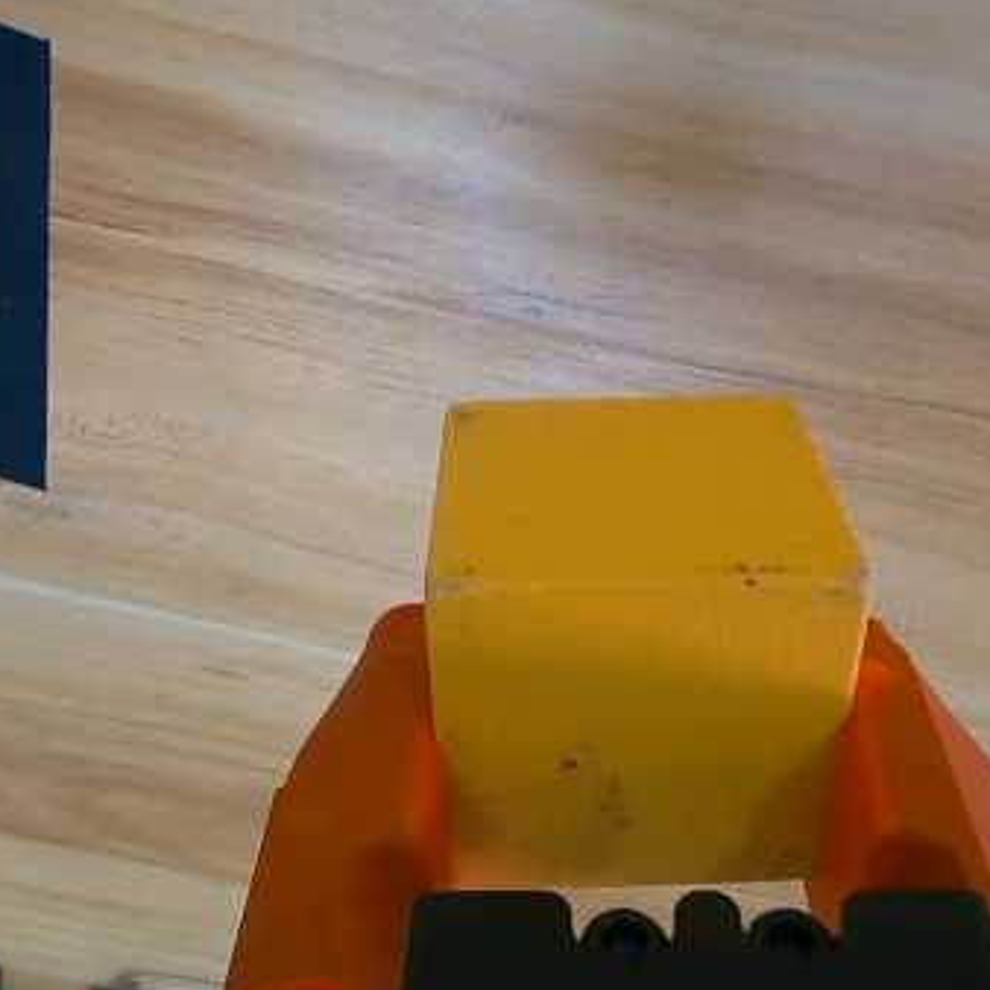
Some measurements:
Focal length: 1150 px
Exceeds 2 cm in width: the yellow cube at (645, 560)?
Yep
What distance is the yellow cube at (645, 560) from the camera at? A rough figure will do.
4 in or so.
